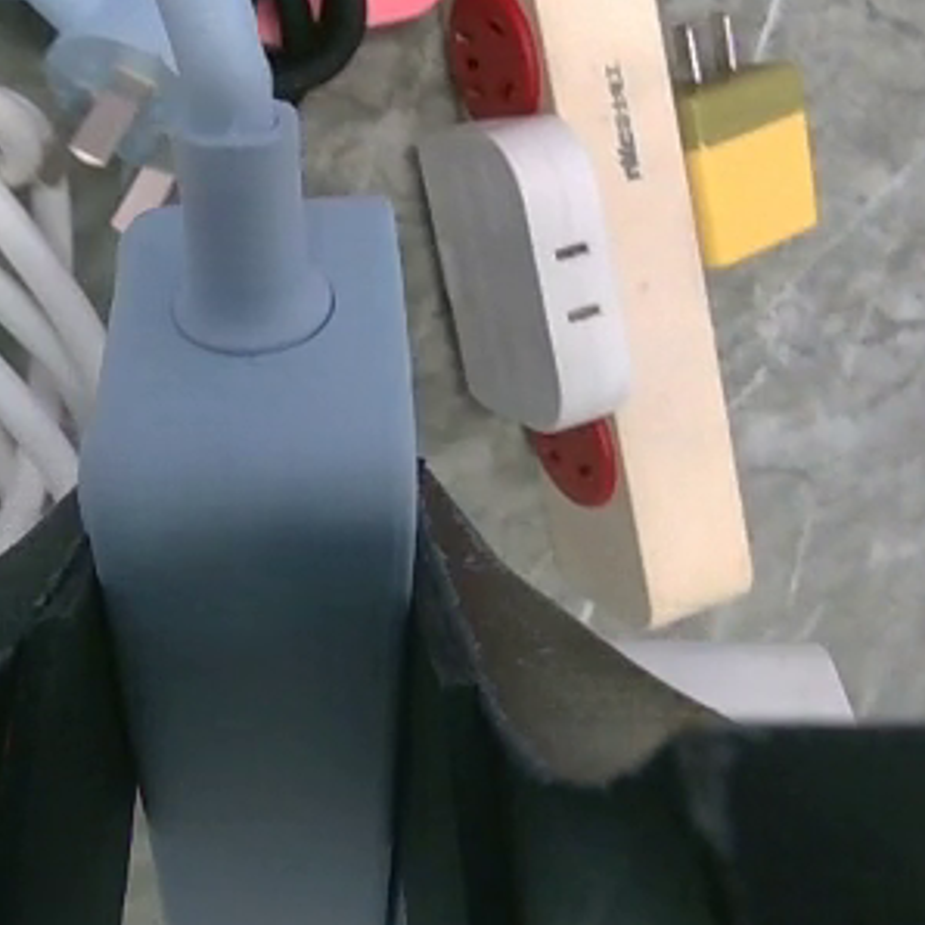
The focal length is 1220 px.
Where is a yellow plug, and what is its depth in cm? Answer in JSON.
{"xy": [743, 116], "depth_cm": 30.3}
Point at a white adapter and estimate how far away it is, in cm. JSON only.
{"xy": [513, 200], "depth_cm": 23.8}
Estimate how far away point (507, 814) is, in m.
0.064
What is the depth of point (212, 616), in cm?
10.6
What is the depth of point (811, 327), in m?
0.358
